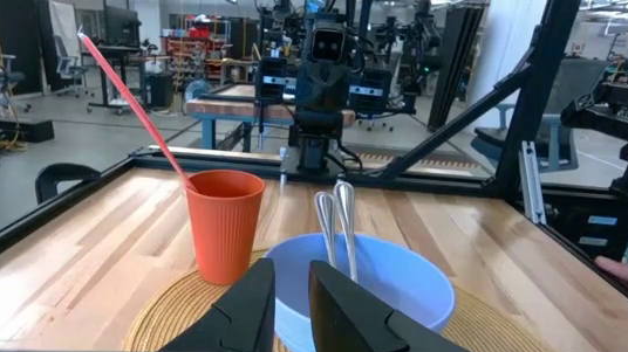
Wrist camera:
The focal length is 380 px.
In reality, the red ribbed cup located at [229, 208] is 0.067 m wide.
